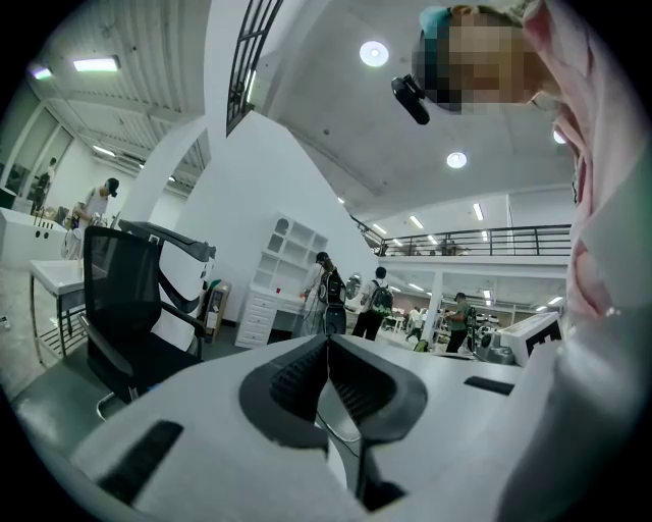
Guess how far the point at (349,269) is from the lens. [feet] Answer: 10.3 feet.
The point at (269,270) and the point at (400,176): which one is nearer to the camera? Answer: The point at (269,270).
How far into the scene is the point at (386,140), counting from the camera, in feet? Answer: 13.1 feet.
Along the viewing direction, how far away is the point at (334,148), in feet? Answer: 16.4 feet.
Can you tell how far the point at (231,218) is from the camera, in feet? Answer: 6.5 feet.
How far into the scene is the point at (325,162), counting from the camera, in feet? Answer: 18.9 feet.
